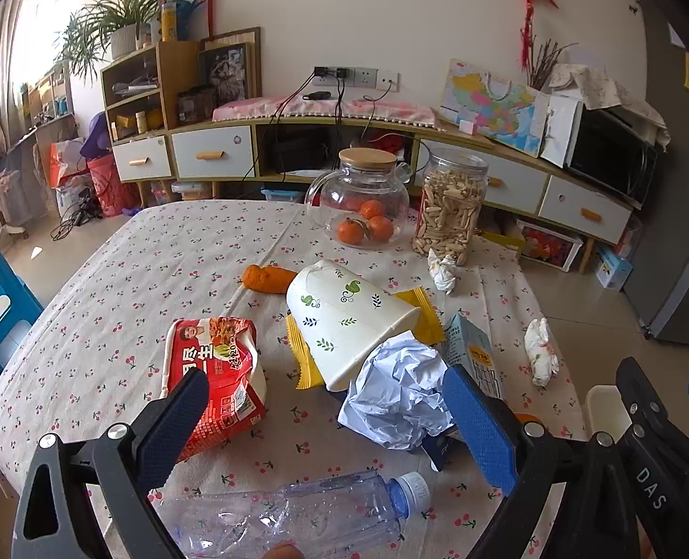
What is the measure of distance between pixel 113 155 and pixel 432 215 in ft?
4.94

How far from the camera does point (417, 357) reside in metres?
0.14

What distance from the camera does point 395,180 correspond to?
40.0cm

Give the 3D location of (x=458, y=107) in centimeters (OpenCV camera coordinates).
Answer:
(43.7, -65.0, 89.4)

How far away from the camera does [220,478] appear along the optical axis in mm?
173

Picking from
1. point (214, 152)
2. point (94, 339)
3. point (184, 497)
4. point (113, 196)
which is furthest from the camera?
point (113, 196)

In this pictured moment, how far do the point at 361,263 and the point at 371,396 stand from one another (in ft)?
0.83

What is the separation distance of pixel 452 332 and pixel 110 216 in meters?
1.73

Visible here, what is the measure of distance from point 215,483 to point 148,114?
55.80 inches

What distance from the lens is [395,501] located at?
14.5 cm

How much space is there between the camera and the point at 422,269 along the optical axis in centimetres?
39.3

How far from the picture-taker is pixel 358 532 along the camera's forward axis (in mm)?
149

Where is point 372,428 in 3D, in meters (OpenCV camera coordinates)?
(0.018, 0.091, 0.162)

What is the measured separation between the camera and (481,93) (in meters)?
0.84

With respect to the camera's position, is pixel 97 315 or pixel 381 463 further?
pixel 97 315

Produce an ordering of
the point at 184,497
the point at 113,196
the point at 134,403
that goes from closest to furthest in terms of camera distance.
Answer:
1. the point at 184,497
2. the point at 134,403
3. the point at 113,196

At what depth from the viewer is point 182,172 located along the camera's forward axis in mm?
997

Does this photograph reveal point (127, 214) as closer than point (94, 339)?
No

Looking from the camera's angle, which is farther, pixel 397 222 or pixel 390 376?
pixel 397 222

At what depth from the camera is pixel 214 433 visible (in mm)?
158

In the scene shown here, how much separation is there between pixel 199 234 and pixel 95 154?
1.34m

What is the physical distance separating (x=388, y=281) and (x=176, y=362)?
0.26 metres

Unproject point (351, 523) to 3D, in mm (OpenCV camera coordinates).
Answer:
(8, 177, 155)
